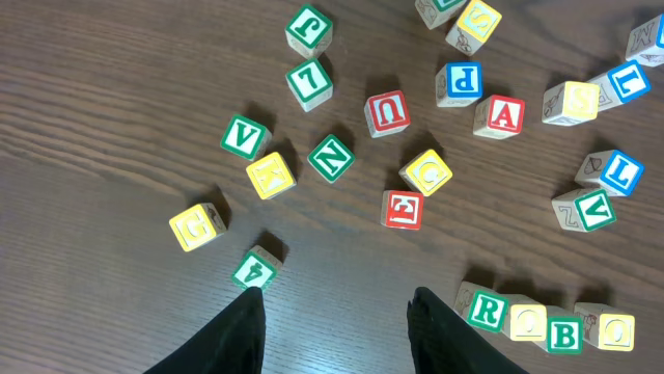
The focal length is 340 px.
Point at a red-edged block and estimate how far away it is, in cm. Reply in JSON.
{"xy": [386, 109], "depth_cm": 28.0}
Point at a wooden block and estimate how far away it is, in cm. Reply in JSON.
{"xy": [197, 224], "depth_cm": 27.4}
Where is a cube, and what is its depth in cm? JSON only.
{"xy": [609, 170], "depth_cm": 28.2}
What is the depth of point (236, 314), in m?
0.076
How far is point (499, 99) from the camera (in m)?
0.282
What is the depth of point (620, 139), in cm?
31.4
